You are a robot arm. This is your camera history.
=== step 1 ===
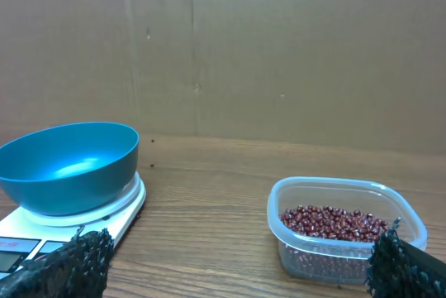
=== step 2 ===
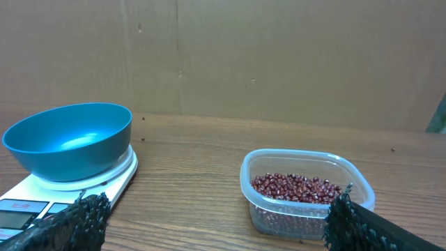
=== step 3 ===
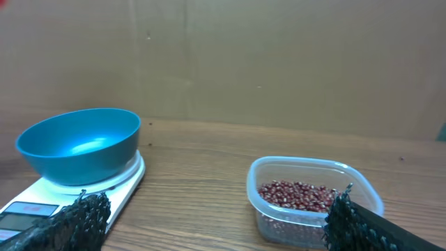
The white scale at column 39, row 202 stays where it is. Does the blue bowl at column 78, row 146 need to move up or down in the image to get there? Down.
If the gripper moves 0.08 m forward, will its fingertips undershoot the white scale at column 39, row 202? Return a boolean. True
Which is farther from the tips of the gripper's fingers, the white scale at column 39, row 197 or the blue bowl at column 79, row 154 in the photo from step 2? The white scale.
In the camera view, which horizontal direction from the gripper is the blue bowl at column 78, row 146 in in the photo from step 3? Left.
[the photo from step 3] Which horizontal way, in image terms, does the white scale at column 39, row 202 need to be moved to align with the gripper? Right.
